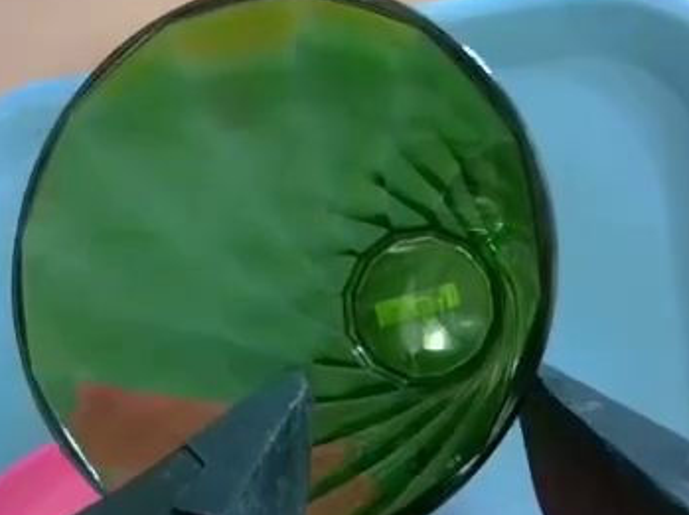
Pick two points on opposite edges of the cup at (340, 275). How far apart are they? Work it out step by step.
Real span ≈ 9.3 cm
Edge pixels: (33, 169), (544, 346)
Span in pixels = √((544 - 33)² + (346 - 169)²) = 541 px
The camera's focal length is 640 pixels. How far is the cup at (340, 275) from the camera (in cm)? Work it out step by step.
Depth = focal length × real span / span in pixels = 640 × 9.3 / 541 = 11.0 cm
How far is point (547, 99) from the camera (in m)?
0.24
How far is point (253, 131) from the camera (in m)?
0.12
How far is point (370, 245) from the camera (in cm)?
12.0
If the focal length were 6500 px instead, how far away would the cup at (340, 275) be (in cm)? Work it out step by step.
Depth = focal length × real span / span in pixels = 6500 × 9.3 / 541 = 111.7 cm
